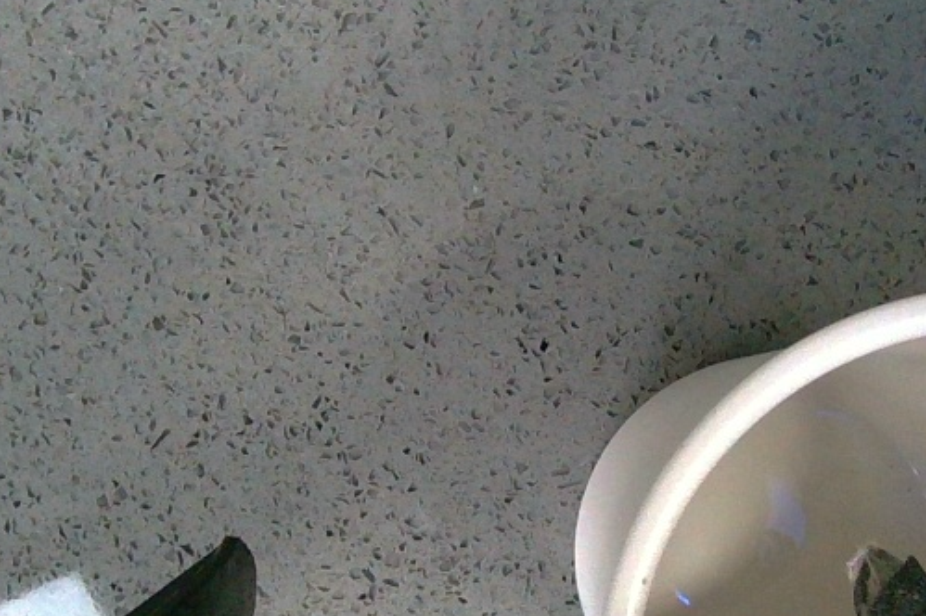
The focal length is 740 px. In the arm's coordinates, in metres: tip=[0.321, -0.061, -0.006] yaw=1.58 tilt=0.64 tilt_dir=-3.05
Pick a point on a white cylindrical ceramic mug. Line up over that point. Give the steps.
White cylindrical ceramic mug: at (910, 429)
Going straight down, the gripper lands at: (532, 538)
Error right in the picture ~ 0.079 m
Error up in the picture ~ 0.025 m
Picture right, in the arm's axes = (cos(yaw), sin(yaw)) = (cos(1.58), sin(1.58)) = (-0.009, 1.000)
Picture up, in the arm's axes = (-sin(yaw), cos(yaw)) = (-1.000, -0.009)
Move = error right * picture right + error up * picture up = 0.079 * (-0.009, 1.000) + 0.025 * (-1.000, -0.009) = (-0.026, 0.079) m
New position = tip + move = (0.321, -0.061) + (-0.026, 0.079) = (0.295, 0.018) m
Length of the move = sqrt((-0.026)**2 + 0.079**2) = 0.083 m
Lined up to begin with (within 0.02 m)? 0.083 >= 0.02, so no
